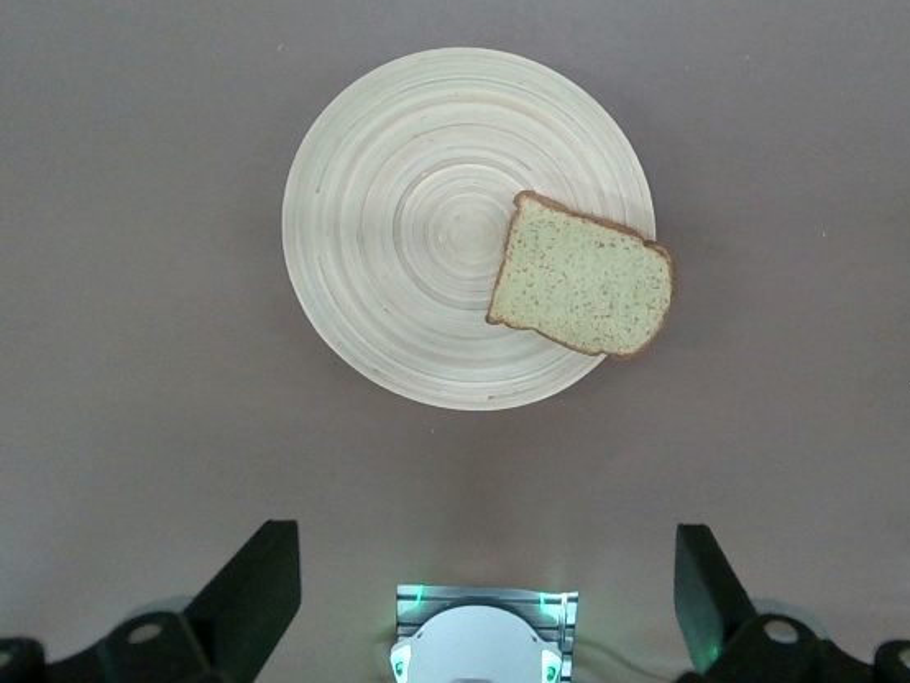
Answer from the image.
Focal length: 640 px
Prompt: Would the gripper still be short of the plate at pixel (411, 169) after advancing 0.5 m in the direction it points?
Response: No.

Prompt: What horizontal-and-vertical displacement aligns the gripper with the bread at pixel (582, 281)?
Response: 0.051 m to the right, then 0.043 m up.

Prompt: Need the left-right offset of the plate wrt the fingertips.
Response: 0.087 m to the left.

Prompt: What distance along the pointing axis separates the jaws from the bread at pixel (582, 281)?
Response: 0.354 m.

Prompt: How much higher or lower than the tool line is the plate, as seen by the wrist camera?
Response: 0.133 m up.

